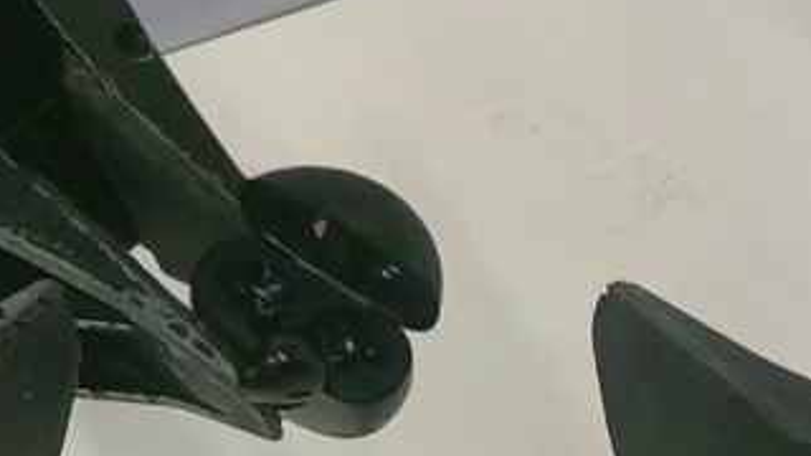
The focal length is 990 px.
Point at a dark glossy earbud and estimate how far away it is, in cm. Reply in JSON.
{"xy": [351, 229], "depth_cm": 18.4}
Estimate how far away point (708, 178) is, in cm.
57.3
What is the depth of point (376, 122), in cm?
63.1
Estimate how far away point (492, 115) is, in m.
0.627
